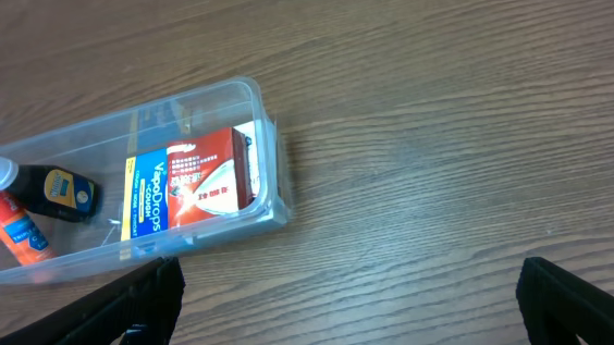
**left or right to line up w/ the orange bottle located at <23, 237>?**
Left

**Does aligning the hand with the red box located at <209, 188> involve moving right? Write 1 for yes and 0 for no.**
0

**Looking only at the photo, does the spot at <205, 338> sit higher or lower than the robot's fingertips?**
Lower

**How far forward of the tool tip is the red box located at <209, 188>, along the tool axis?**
20.2 centimeters

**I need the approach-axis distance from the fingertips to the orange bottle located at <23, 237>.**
21.3 centimeters

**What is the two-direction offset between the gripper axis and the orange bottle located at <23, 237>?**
33.1 centimeters left; 16.2 centimeters down

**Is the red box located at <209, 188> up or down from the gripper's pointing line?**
Down

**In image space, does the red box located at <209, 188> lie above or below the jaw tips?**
Above

